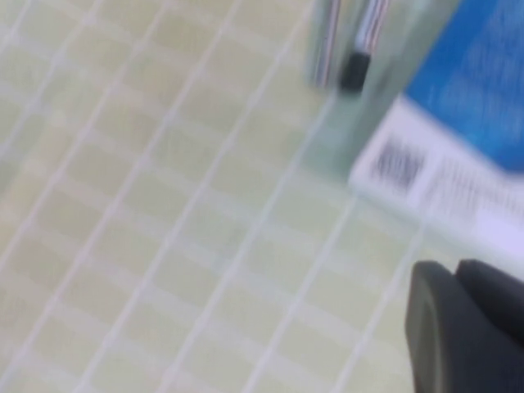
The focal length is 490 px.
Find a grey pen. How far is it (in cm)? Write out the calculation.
Pixel: (352, 81)
Opposite edges: (354, 41), (374, 48)
Size in the image = √((374 − 354)² + (48 − 41)²) = 21 px
True size ≈ 1.4 cm
Depth = focal length × true size ÷ size in the image = 490 × 1.4 ÷ 21 = 32.7 cm
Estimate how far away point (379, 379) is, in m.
0.309
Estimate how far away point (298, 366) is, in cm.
31.5
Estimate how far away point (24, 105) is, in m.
0.367
